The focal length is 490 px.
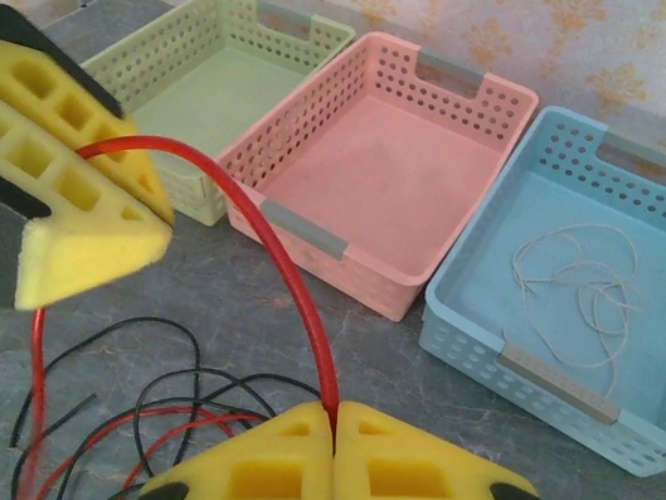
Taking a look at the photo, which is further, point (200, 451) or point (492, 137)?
point (492, 137)

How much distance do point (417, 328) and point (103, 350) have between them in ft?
0.873

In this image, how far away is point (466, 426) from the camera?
0.384m

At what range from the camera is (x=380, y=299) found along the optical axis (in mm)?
418

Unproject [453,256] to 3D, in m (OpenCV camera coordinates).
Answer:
(0.092, 0.005, 0.376)

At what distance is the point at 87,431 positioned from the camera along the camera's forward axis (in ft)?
1.216

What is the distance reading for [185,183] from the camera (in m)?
0.442

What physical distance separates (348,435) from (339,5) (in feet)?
2.045

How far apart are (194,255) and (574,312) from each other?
35.7cm

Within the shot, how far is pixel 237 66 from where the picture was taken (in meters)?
0.650

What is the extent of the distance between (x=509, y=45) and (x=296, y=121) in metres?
0.249

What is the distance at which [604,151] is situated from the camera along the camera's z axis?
0.495 metres

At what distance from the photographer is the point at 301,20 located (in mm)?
592

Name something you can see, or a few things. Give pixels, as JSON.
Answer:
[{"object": "red cable", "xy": [267, 234]}, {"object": "pale cable", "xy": [578, 278]}]

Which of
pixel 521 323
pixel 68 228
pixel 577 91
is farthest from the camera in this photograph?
pixel 577 91

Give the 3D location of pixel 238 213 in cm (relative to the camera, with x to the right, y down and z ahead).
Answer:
(-8.7, -3.4, 45.6)

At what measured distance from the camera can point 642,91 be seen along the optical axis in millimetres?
491

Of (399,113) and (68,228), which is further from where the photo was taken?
(399,113)
